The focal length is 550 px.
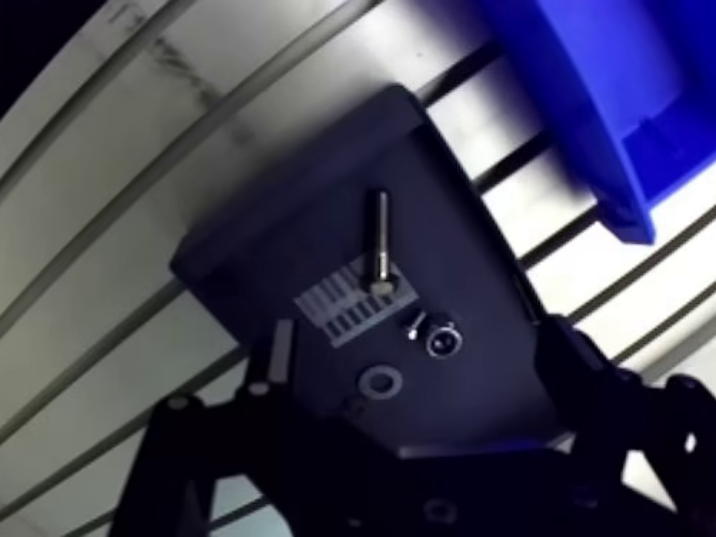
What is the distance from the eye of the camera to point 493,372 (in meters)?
0.296

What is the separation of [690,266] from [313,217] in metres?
0.223

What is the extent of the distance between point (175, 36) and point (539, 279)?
214 millimetres

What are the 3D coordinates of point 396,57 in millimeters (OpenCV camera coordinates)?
(17, -91, 225)

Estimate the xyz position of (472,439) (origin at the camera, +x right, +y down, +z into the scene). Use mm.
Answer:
(70, 103, 317)

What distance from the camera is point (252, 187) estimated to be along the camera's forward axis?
0.237m

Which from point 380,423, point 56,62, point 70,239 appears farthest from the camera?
point 380,423

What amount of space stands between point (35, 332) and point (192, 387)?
98 mm

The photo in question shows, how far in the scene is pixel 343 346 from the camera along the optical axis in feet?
0.914

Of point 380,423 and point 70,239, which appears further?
point 380,423

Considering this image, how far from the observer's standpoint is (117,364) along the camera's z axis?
0.284 m

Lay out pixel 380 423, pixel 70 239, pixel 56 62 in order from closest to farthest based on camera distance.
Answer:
pixel 56 62, pixel 70 239, pixel 380 423

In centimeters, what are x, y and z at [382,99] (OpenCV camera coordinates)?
(1.0, -7.0, 21.9)

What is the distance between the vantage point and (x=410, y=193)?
0.807ft

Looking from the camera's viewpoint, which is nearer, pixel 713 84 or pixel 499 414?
pixel 713 84

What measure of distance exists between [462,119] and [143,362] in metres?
0.209

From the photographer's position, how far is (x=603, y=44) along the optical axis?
0.224 m

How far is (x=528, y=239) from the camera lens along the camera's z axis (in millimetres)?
269

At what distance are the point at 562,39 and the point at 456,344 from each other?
0.161 metres

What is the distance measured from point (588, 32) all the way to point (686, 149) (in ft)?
0.238

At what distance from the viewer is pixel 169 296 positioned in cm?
27.5

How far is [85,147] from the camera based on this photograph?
8.99 inches
